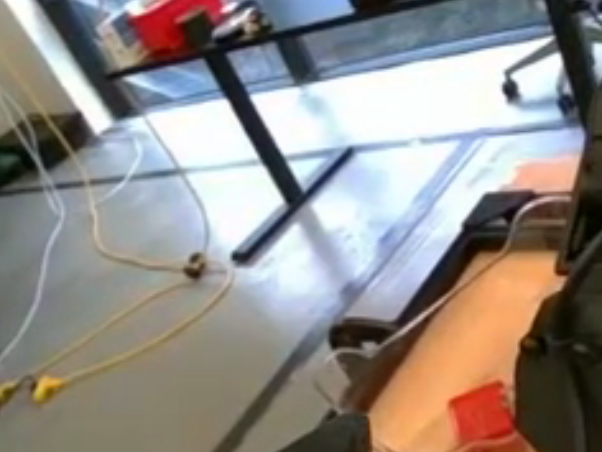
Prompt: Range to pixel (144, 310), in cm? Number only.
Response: 329.4

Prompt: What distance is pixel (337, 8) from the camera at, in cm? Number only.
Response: 230.1

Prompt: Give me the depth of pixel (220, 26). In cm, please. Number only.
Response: 267.0

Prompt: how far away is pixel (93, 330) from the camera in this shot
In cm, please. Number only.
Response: 335.0

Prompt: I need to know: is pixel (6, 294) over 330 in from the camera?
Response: no

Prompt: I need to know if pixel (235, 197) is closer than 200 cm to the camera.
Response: no

